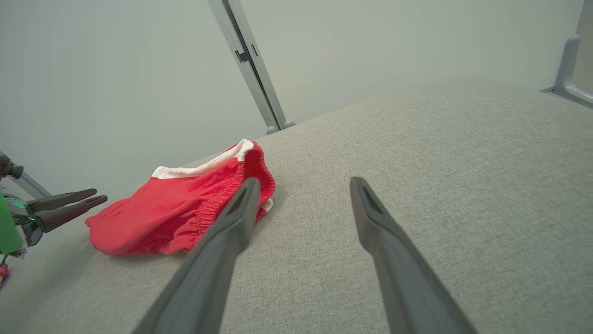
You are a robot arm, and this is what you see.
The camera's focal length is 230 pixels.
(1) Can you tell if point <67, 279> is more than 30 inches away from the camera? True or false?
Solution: false
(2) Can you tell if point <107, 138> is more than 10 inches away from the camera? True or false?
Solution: true
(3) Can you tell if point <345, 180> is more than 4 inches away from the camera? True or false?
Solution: true
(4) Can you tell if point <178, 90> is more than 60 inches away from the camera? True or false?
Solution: false
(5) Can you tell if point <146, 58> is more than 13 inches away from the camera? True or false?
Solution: true
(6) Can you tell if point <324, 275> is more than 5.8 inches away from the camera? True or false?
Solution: true
